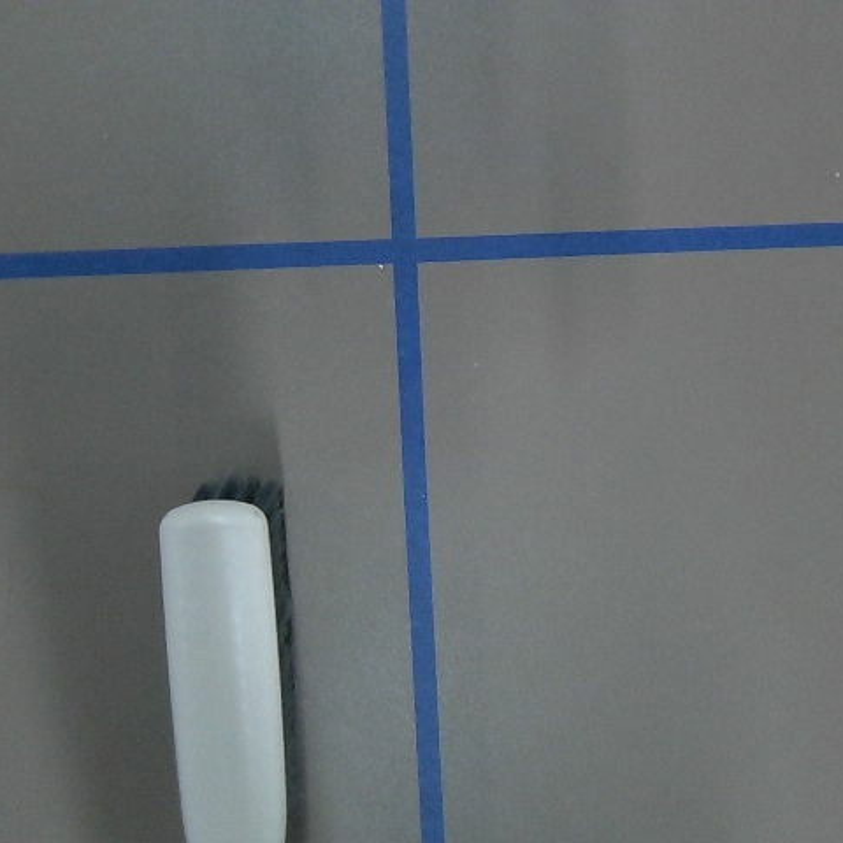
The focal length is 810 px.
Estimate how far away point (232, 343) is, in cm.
33.2
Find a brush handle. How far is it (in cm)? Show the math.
Position in the image: (220, 610)
Endpoints: (168, 676), (279, 669)
Apparent size = sqrt((279 - 168)^2 + (676 - 669)^2) = 111 px
Physical size ≈ 3.8 cm
Depth = focal length * physical size / apparent size = 810 * 3.8 / 111 = 27.7 cm
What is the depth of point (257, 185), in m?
0.33
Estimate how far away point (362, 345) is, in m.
0.34
